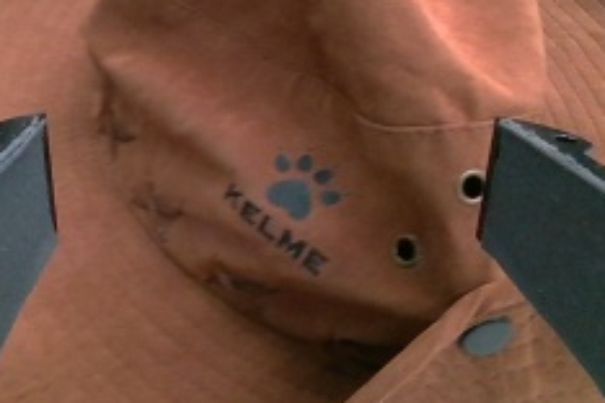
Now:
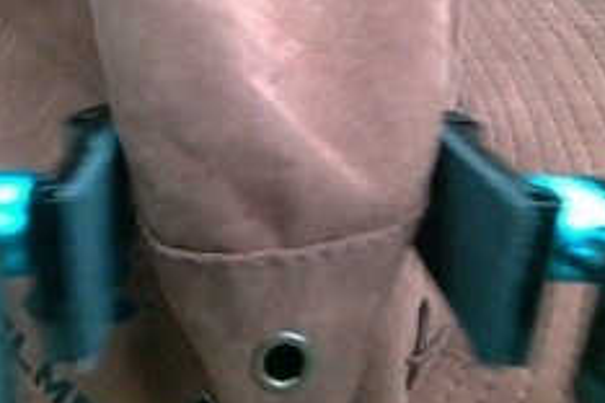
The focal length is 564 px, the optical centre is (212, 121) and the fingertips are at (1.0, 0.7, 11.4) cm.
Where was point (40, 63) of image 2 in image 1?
[245, 49]
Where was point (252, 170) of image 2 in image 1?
[451, 81]
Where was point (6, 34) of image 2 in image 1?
[220, 31]
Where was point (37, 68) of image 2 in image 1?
[243, 53]
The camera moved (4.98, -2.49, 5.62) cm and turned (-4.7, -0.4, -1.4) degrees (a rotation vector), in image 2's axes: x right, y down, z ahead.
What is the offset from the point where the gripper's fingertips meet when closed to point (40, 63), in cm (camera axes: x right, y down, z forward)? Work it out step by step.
Match in image 1: (245, 49)
Lens distortion: small
Corrected for the turn = (245, 49) rotated by (4.7, 0.4, 1.4) degrees = (252, 2)
Disparity in x = 252 - 40 = 212 px
Pixels from centre = 252 - 212 = 40 px
Depth = (focal length * move right - pixels from centre * move ahead) / disparity = (564 * 4.98 - 40 * 5.62) / 212 = (2808.72 - 224.8) / 212 = 2583.92 / 212 = 12.2 cm
Right of the camera = (x - centre x) * depth / focal length = (40 - 212) * 12.2 / 564 = -3.7 cm
Down from the camera = (y - centre y) * depth / focal length = (63 - 121) * 12.2 / 564 = -1.3 cm
Offset = (right, down, depth) - fingertips = (-3.7, -1.3, 12.2) - (1.0, 0.7, 11.4) = (-4.7, -2.0, 0.8) cm
Would closing now pinch that exact spot? maybe
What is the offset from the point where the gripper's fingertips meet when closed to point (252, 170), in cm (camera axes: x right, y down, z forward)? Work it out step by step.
Match in image 1: (451, 81)
Lens distortion: small
Corrected for the turn = (451, 81) rotated by (4.7, 0.4, 1.4) degrees = (459, 40)
Disparity in x = 459 - 252 = 207 px
Pixels from centre = 459 - 212 = 247 px
Depth = (focal length * move right - pixels from centre * move ahead) / disparity = (564 * 4.98 - 247 * 5.62) / 207 = (2808.72 - 1388.14) / 207 = 1420.58 / 207 = 6.9 cm
Right of the camera = (x - centre x) * depth / focal length = (252 - 212) * 6.9 / 564 = 0.5 cm
Down from the camera = (y - centre y) * depth / focal length = (170 - 121) * 6.9 / 564 = 0.6 cm
Offset = (right, down, depth) - fingertips = (0.5, 0.6, 6.9) - (1.0, 0.7, 11.4) = (-0.5, -0.1, -4.5) cm
Would closing now pinch that exact spot? maybe
